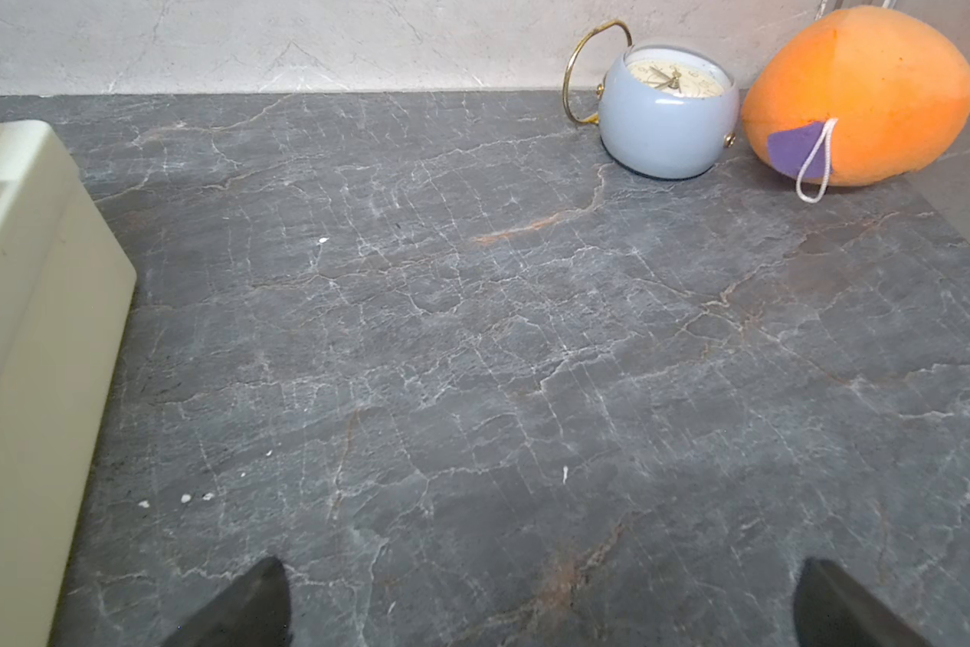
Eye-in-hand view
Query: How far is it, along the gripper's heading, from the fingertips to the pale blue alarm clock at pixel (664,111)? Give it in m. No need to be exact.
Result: 0.25 meters
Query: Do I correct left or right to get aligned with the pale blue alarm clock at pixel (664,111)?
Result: right
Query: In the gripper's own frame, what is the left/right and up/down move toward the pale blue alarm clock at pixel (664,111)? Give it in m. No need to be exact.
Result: right: 0.06 meters, up: 0.04 meters
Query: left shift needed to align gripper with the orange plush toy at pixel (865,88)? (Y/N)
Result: N
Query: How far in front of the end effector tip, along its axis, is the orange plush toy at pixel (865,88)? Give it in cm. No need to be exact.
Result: 22 centimeters
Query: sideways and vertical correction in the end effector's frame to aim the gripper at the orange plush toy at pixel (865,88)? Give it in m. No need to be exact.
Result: right: 0.16 meters, up: 0.05 meters
